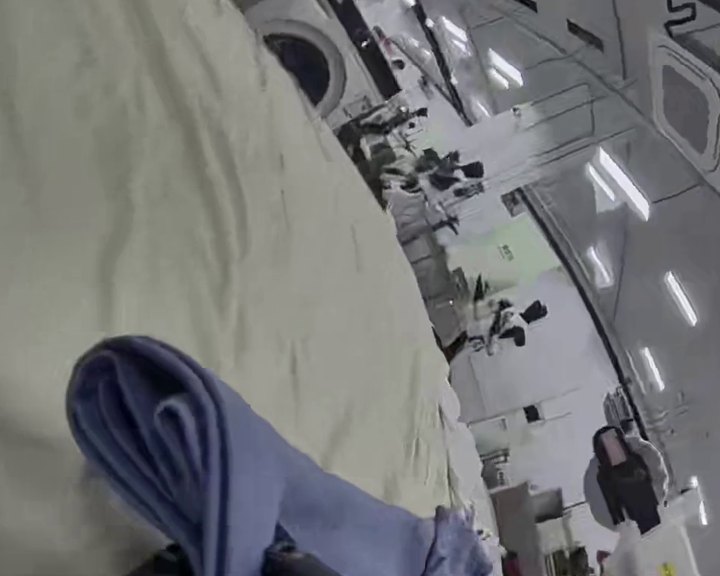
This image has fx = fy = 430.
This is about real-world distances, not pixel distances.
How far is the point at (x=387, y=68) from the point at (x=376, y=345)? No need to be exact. 1315 millimetres
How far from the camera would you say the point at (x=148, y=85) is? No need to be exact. 256 millimetres
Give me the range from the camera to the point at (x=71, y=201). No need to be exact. 156 millimetres
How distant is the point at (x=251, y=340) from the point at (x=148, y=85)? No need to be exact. 194 millimetres
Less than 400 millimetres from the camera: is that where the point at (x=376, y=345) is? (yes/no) no
